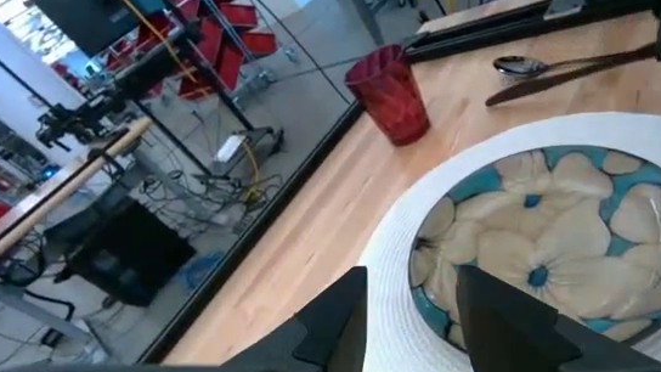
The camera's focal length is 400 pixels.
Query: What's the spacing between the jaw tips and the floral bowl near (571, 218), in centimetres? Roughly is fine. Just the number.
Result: 27
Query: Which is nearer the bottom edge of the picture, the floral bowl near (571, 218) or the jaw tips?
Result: the jaw tips
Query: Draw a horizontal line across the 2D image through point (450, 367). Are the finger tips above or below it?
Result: above
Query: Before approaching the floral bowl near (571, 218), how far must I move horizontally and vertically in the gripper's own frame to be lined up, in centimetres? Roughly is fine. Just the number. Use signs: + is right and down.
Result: [15, 6]
